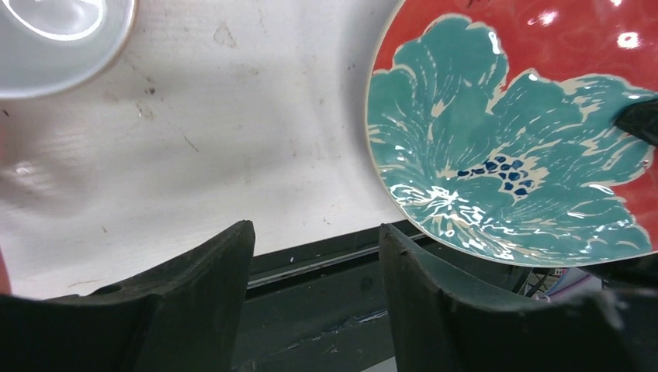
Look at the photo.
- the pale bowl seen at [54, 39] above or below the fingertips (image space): above
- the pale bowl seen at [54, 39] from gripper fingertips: 14.9 centimeters
